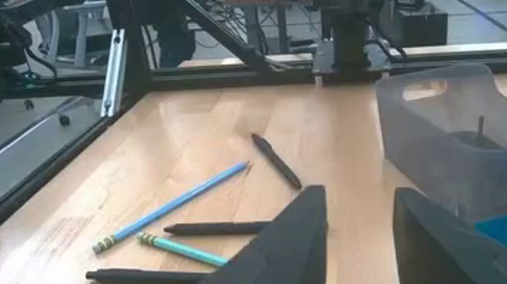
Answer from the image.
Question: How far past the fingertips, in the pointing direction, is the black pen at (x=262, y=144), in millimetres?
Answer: 409 millimetres.

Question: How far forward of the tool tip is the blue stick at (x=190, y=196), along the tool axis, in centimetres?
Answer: 30.5 centimetres.

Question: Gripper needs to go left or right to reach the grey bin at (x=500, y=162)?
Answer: Right.

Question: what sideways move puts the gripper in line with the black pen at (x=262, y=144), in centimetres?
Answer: Left by 7.2 centimetres.

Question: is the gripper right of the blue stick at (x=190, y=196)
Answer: Yes.

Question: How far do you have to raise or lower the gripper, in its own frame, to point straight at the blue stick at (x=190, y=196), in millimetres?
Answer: Down by 155 millimetres.

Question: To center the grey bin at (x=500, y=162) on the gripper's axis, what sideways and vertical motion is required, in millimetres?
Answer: Right by 126 millimetres, down by 78 millimetres.

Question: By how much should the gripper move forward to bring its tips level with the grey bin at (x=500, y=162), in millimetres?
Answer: 212 millimetres.

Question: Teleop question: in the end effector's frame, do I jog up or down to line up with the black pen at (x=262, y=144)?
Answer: Down.

